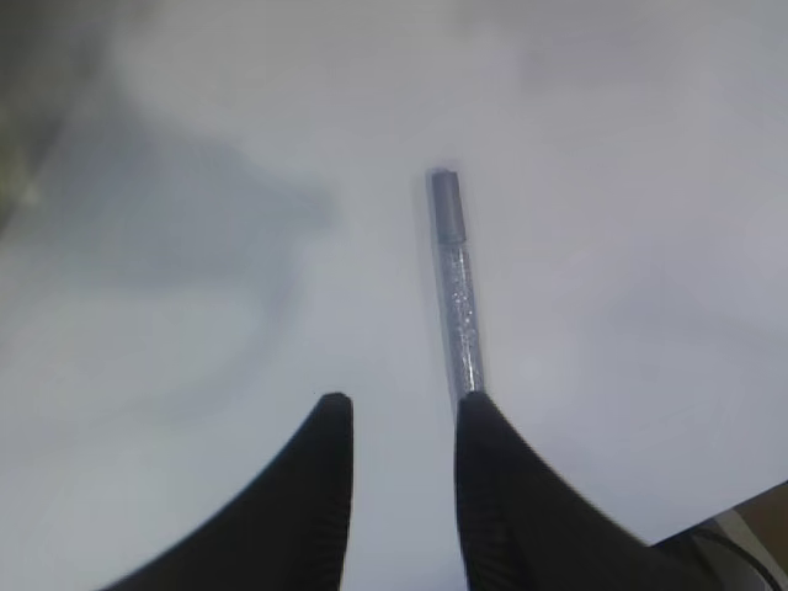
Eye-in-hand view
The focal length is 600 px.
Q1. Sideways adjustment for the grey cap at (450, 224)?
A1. Right 22 millimetres.

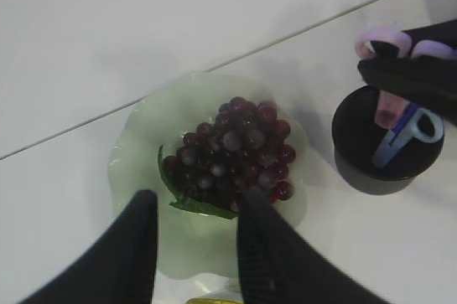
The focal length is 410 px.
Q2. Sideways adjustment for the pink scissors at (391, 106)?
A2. Right 160 millimetres.

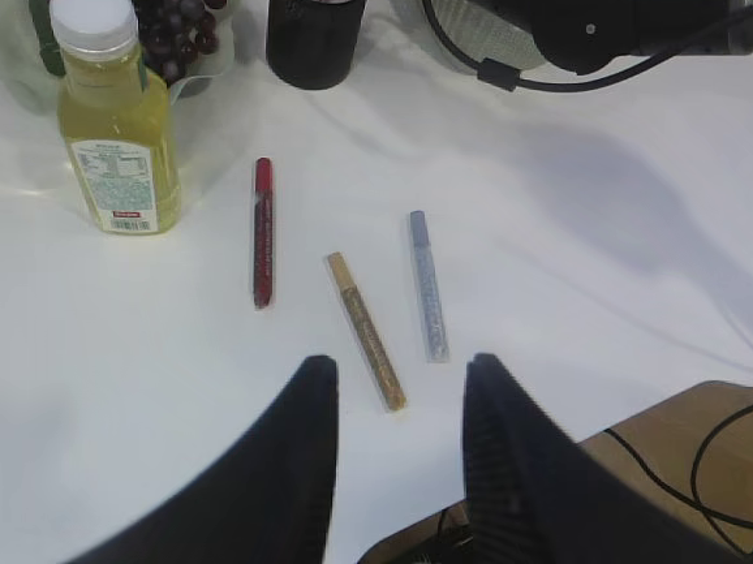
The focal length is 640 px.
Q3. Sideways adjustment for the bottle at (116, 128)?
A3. Left 162 millimetres.

